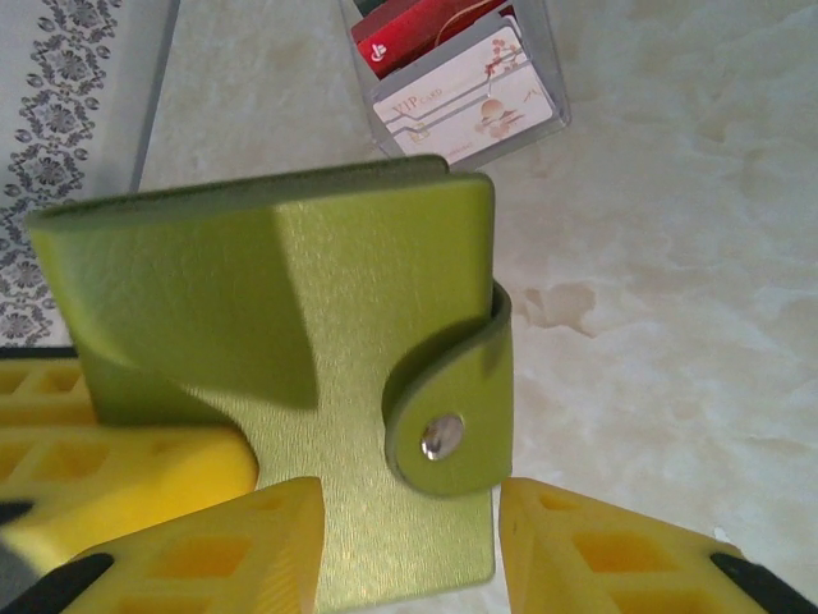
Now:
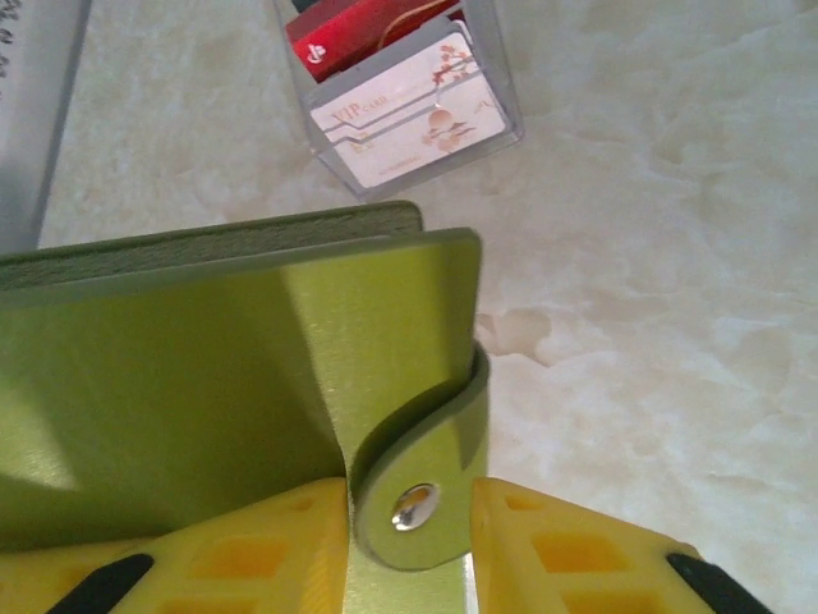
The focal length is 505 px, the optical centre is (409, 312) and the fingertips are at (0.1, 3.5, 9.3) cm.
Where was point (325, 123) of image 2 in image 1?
[386, 115]
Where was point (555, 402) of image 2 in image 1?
[598, 370]
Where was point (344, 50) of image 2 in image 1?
[404, 48]
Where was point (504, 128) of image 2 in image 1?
[551, 114]
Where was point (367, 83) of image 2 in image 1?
[424, 77]
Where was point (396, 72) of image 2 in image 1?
[451, 66]
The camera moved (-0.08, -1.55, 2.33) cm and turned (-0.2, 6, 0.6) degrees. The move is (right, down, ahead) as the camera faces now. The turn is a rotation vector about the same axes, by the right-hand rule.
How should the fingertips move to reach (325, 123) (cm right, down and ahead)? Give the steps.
In image 1: (386, 115)
Lens distortion: small
With the camera's turn undone = (386, 115) rotated by (0.2, -6, -0.6) degrees = (330, 111)
Disparity in y = 111 - 123 = -12 px
Pixels from centre = 111 - 312 = -201 px
Depth = (focal length · move down - pixels from centre · move ahead) / disparity = (505 · (-1.55) - (-201) · 2.33) / (-12) = (-782.75 - (-468.33)) / (-12) = -314.42 / (-12) = 26.2 cm
Right of the camera = (x - centre x) · depth / focal length = (325 - 409) · 26.2 / 505 = -4.4 cm
Down from the camera = (y - centre y) · depth / focal length = (123 - 312) · 26.2 / 505 = -9.8 cm
Offset = (right, down, depth) - fingertips = (-4.4, -9.8, 26.2) - (0.1, 3.5, 9.3) = (-4.5, -13.3, 16.9) cm
Is that point where the fingertips would close? no
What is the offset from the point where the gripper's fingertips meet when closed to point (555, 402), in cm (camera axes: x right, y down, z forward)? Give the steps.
In image 1: (598, 370)
Lens distortion: small
With the camera's turn undone = (598, 370) rotated by (0.2, -6, -0.6) degrees = (540, 365)
Disparity in y = 365 - 402 = -37 px
Pixels from centre = 365 - 312 = 53 px
Depth = (focal length · move down - pixels from centre · move ahead) / disparity = (505 · (-1.55) - 53 · 2.33) / (-37) = (-782.75 - 123.49) / (-37) = -906.24 / (-37) = 24.5 cm
Right of the camera = (x - centre x) · depth / focal length = (555 - 409) · 24.5 / 505 = 7.1 cm
Down from the camera = (y - centre y) · depth / focal length = (402 - 312) · 24.5 / 505 = 4.4 cm
Offset = (right, down, depth) - fingertips = (7.1, 4.4, 24.5) - (0.1, 3.5, 9.3) = (7.0, 0.9, 15.2) cm
Is that point where the fingertips would close? no
